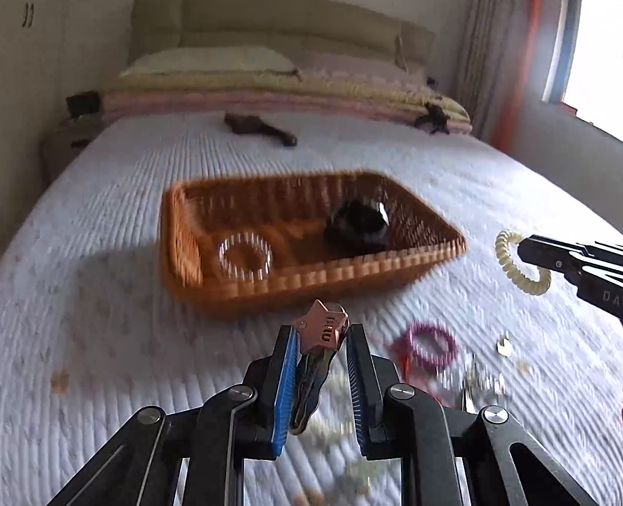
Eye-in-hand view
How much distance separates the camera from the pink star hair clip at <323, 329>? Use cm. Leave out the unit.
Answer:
12.3
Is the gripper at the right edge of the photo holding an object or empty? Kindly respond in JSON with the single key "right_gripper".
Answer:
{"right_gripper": "holding an object"}
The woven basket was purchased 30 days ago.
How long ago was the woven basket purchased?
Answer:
The woven basket was purchased 30 days ago.
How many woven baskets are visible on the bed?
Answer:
One basket
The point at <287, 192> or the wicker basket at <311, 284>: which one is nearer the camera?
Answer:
wicker basket at <311, 284>
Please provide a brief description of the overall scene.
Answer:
The photo shows a bedroom in which a brown woven basket rests on a bed with a pale, ridged cover, with several small accessories in and around it. A black gripper in the foreground holds a small item with a pinkish star shape, while a second gripper at the right holds a pale coiled ring. Pillows and a padded headboard are visible in the background, and a bright window is at the right.
